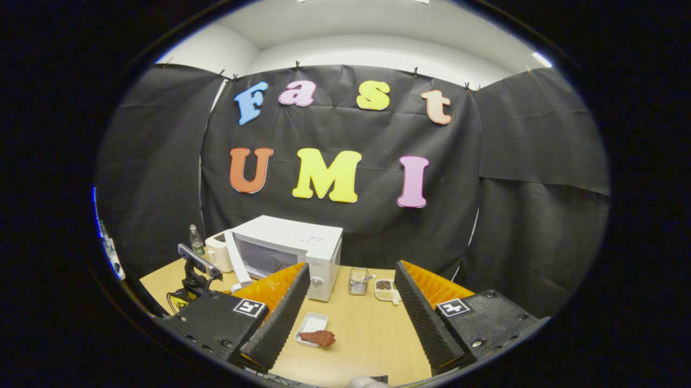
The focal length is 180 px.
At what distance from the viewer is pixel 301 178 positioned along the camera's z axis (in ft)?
3.04

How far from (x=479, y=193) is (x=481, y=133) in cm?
44.0

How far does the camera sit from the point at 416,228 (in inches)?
35.19

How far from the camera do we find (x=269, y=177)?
3.038ft

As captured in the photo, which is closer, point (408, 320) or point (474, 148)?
point (408, 320)

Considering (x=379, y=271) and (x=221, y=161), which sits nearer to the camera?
(x=379, y=271)

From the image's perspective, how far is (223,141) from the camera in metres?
0.91

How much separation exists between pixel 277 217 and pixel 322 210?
0.910 ft

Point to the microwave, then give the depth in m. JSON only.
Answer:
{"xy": [291, 248], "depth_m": 0.515}

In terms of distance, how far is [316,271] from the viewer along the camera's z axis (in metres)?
0.48

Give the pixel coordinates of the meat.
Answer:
(318,338)

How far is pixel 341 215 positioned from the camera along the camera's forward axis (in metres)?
0.93

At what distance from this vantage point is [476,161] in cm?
80.4

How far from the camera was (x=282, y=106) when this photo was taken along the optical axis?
0.87m

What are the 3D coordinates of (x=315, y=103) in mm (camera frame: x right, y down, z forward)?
(-196, -638, 869)

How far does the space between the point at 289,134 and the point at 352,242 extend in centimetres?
79.4

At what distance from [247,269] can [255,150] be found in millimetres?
768

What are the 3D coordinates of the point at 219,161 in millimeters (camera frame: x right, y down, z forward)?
(-892, -291, 924)

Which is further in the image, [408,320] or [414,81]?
[414,81]
